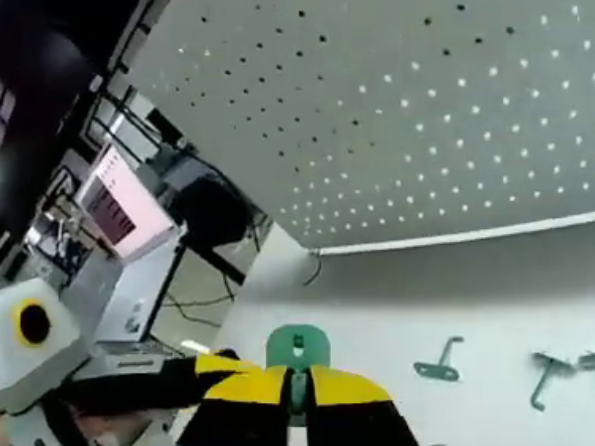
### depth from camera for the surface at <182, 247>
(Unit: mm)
641 mm

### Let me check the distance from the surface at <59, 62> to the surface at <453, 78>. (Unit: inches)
22.1 in

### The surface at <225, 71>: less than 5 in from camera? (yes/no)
no

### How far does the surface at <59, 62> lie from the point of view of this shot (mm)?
397 mm

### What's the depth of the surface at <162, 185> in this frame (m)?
3.498 m

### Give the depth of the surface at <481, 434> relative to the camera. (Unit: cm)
19.9 cm

